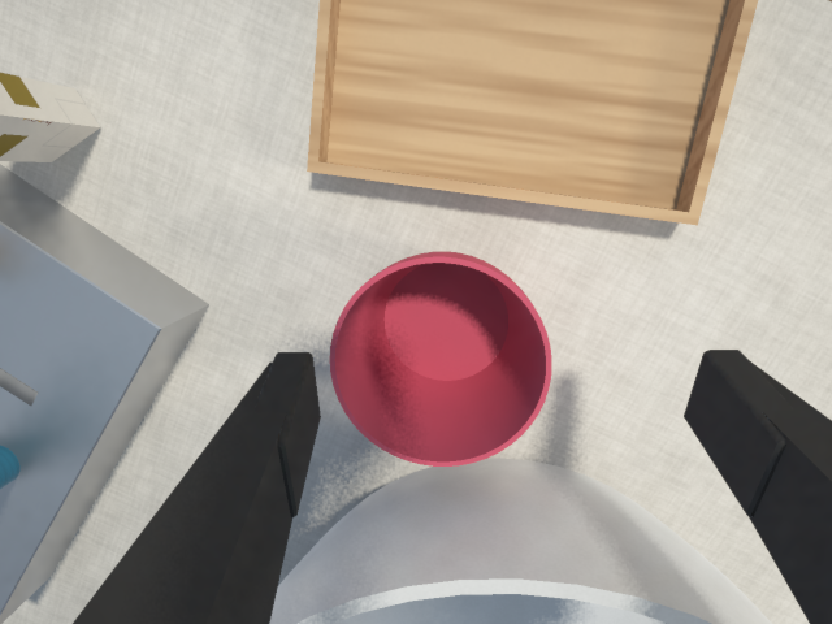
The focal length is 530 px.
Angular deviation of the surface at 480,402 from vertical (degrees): 11
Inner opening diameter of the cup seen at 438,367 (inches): 2.2
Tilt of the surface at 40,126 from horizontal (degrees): 89
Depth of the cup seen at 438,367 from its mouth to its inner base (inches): 1.7
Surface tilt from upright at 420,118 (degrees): 90
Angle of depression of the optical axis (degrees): 74
